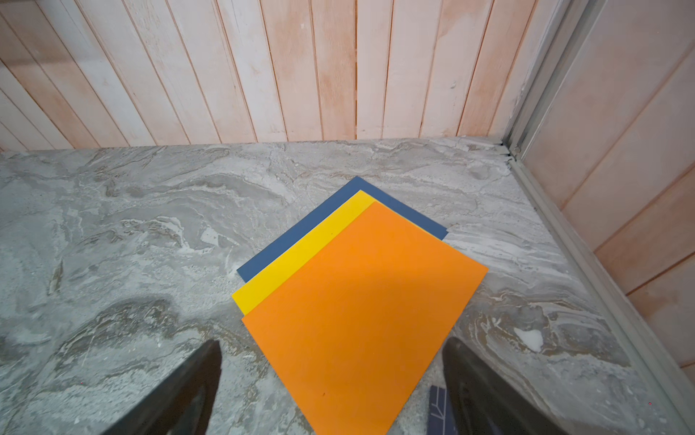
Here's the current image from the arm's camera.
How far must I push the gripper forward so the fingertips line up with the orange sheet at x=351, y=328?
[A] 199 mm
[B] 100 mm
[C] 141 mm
B
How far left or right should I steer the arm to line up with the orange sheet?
Right 15 mm
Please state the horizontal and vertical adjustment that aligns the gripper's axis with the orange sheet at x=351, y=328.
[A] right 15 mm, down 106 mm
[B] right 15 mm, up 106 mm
A
